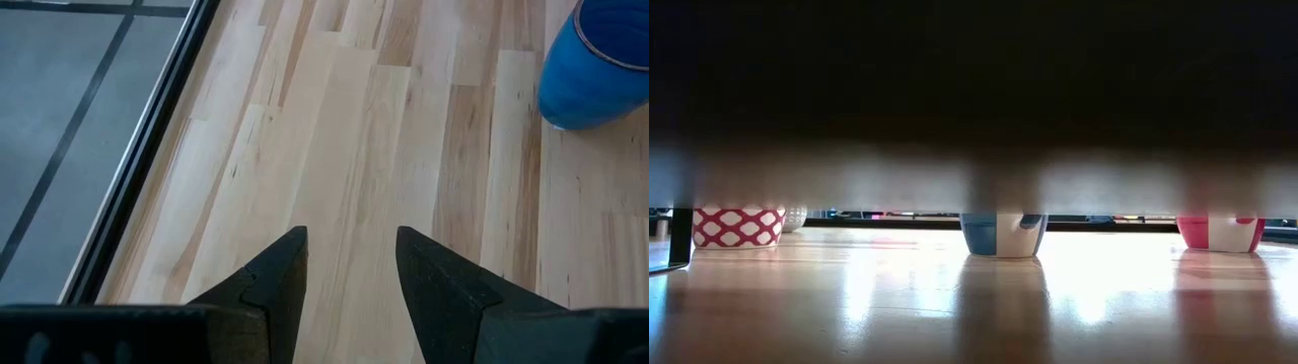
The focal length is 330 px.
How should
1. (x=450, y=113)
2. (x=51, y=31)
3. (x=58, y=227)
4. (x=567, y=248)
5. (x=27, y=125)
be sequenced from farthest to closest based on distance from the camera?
(x=51, y=31), (x=27, y=125), (x=58, y=227), (x=450, y=113), (x=567, y=248)

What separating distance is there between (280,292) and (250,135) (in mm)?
325

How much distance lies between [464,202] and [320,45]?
0.246 metres

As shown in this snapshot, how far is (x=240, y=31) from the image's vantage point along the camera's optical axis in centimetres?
42.8

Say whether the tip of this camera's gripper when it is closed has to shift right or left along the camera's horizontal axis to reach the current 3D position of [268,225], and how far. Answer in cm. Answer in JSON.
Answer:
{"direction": "left", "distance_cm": 6.8}

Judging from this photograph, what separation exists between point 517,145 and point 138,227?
400 millimetres

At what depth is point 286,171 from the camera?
34.8 cm

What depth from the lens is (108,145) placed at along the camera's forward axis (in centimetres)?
151.8

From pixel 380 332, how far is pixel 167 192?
0.872ft

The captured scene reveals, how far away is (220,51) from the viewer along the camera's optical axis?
1.386 ft

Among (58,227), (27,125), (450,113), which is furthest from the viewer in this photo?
(27,125)

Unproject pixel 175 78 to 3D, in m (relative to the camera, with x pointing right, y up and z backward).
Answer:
(-0.188, 0.132, -0.405)

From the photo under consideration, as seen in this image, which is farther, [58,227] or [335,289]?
[58,227]

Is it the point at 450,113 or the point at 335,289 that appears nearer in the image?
the point at 335,289

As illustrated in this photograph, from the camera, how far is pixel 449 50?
0.362m

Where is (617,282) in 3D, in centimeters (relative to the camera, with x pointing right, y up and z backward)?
(23.3, -7.8, -26.0)

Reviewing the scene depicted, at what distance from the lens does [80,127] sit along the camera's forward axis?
5.207ft

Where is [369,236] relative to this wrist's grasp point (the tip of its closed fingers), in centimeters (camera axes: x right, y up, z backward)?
(3.0, -2.9, -19.9)

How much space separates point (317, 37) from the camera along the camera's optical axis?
40.2cm

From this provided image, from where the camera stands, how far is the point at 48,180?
4.974ft

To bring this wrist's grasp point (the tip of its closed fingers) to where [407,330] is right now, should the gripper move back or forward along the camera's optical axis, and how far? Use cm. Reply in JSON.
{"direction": "forward", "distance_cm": 16.6}

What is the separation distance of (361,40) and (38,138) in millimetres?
1924

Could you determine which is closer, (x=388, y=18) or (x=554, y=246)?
(x=554, y=246)

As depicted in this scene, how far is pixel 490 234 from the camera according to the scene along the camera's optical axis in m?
0.290

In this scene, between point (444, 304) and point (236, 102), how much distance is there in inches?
14.37

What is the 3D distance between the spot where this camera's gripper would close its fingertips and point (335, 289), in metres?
0.203

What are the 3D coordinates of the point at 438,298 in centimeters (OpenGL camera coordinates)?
(2.6, -2.6, -7.6)
